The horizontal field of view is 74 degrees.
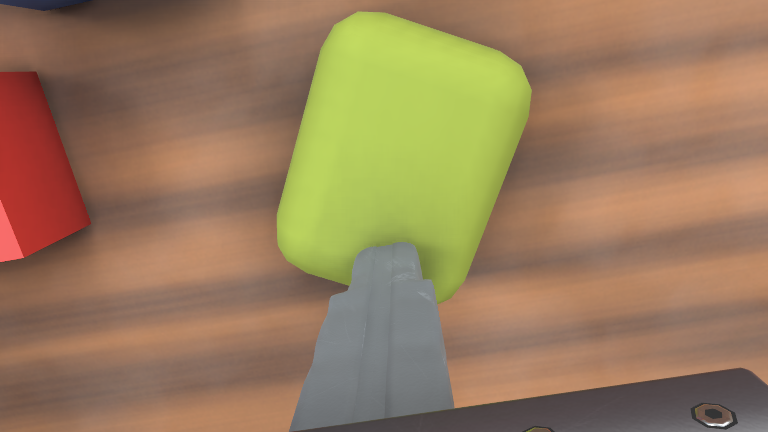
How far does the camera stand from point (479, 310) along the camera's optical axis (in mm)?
247

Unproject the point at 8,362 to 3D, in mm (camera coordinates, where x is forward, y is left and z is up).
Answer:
(263, 192, -75)

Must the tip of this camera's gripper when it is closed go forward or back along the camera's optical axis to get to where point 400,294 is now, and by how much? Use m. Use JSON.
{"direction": "back", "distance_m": 0.048}

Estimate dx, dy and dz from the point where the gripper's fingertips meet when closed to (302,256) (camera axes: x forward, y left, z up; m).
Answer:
(0.002, 0.032, 0.007)

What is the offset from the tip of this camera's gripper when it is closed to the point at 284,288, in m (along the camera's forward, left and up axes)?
(0.063, 0.050, -0.013)

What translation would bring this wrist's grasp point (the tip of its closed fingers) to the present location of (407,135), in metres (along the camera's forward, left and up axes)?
(-0.014, -0.005, 0.048)

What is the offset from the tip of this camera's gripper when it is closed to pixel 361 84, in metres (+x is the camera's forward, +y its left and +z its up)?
(-0.018, 0.010, 0.064)

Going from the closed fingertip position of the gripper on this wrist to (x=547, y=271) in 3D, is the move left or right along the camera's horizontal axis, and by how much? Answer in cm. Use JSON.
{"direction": "right", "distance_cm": 7.4}

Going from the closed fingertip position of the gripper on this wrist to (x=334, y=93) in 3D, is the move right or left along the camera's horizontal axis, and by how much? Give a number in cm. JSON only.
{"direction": "left", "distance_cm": 1.9}

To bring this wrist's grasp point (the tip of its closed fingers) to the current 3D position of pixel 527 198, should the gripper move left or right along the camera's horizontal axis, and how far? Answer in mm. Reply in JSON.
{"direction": "right", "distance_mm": 62}

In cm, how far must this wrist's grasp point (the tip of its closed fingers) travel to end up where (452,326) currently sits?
7.9

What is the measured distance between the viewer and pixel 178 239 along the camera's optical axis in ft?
0.793

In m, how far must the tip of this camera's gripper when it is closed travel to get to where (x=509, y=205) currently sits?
0.077

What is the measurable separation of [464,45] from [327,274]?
9.4cm

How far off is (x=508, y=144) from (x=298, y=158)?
7.3 cm

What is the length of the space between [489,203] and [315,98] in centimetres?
7.1

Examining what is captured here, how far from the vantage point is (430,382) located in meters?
0.097

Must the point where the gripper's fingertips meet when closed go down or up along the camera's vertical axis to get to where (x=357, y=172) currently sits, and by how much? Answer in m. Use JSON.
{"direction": "up", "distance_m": 0.036}

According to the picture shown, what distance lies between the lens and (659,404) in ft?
0.214

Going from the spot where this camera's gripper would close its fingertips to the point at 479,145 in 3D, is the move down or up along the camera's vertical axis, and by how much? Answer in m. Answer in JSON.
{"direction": "up", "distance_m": 0.045}
